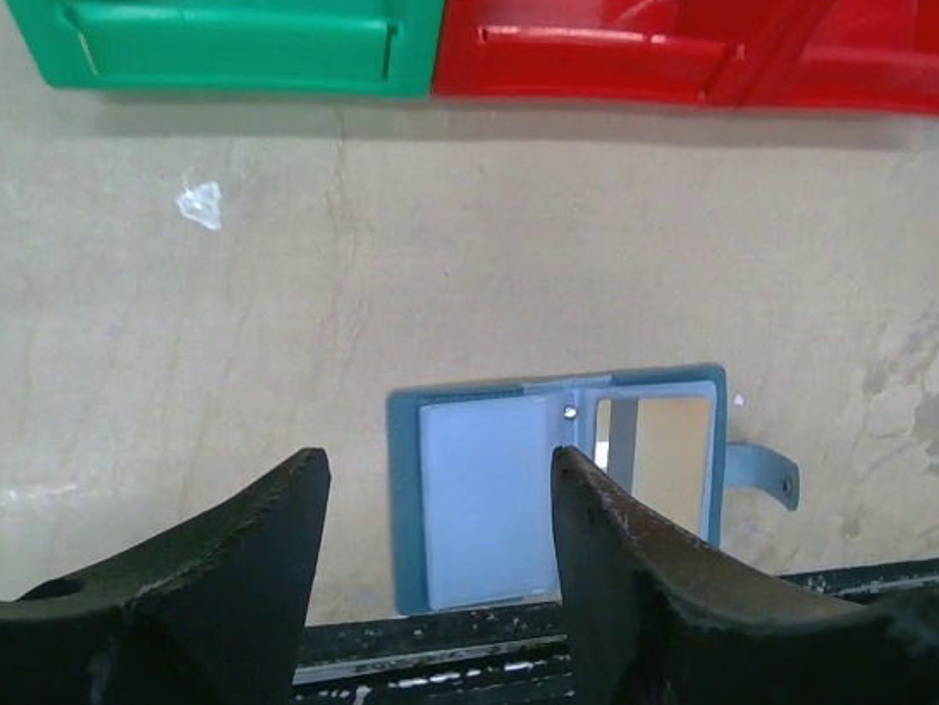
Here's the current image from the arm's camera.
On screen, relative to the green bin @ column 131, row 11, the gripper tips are lower.
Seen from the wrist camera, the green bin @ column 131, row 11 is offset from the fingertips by 4 in to the left.
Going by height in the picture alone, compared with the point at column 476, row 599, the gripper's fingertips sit higher.
